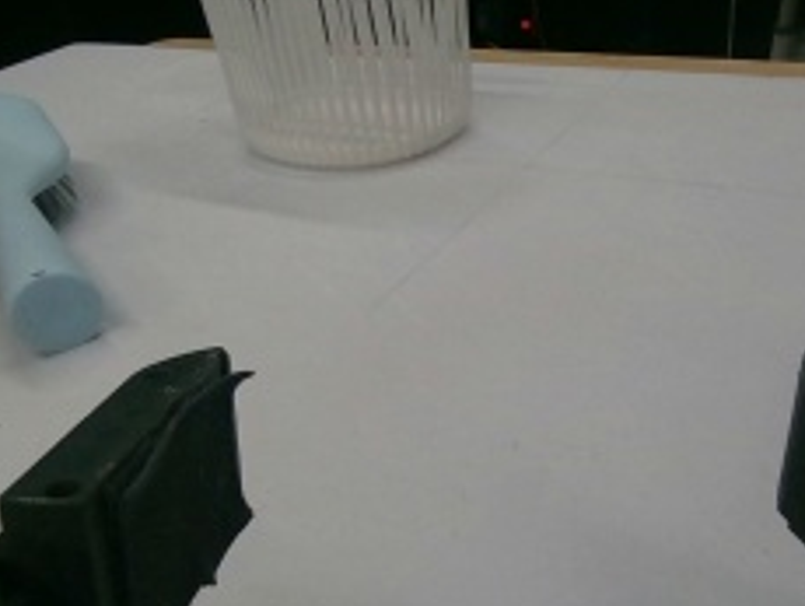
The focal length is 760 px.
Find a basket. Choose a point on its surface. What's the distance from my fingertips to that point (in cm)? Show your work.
Where the fingertips would meet: at (510, 418), depth: about 11.2 cm
Basket: at (334, 26), depth: about 32.6 cm
Ahead = object depth - fingertip depth = 32.6 - 11.2 = 21.4 cm
Right of the fingertips: about -5.8 cm
Down from the fingertips: about -15.6 cm
Total distance = sqrt(ahead^2 + right^2 + down^2) = sqrt(21.4^2 + (-5.8)^2 + (-15.6)^2) = 27.1 cm
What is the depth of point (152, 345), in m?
0.26
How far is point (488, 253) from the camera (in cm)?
29.0
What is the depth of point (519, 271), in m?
0.28
